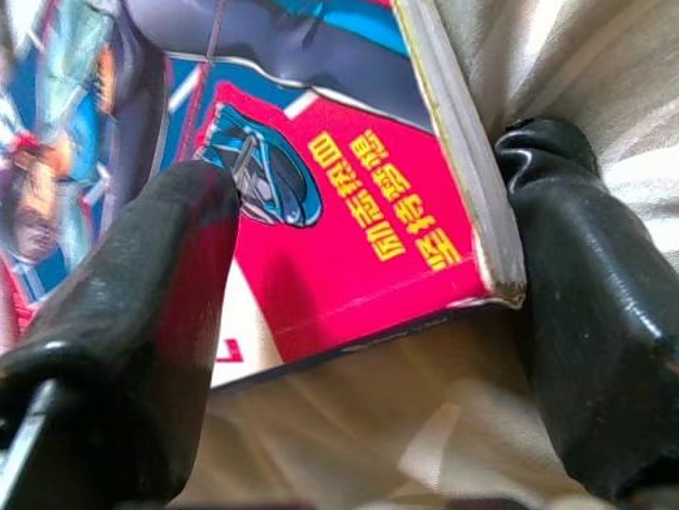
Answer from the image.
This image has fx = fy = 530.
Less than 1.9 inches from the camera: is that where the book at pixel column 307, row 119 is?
no
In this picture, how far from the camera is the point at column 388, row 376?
Around 110 millimeters.
